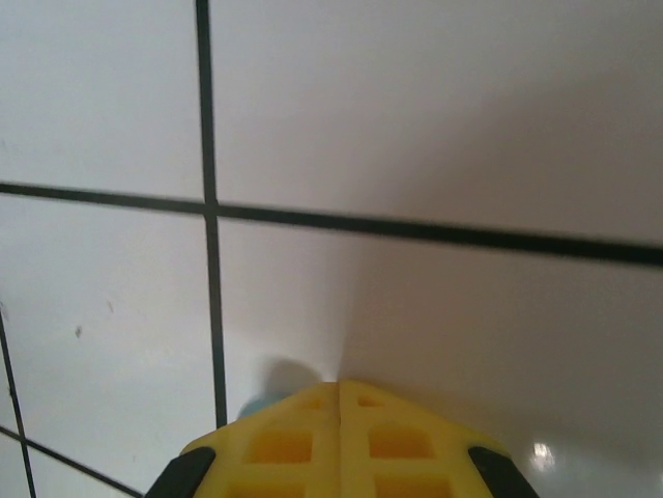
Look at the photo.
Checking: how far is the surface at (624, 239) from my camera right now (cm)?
6.5 centimeters
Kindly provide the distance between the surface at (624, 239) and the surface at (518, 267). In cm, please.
1.6 centimeters
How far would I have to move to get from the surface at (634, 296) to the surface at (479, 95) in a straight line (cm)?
4.2 centimeters
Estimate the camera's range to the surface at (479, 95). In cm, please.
6.9 centimeters
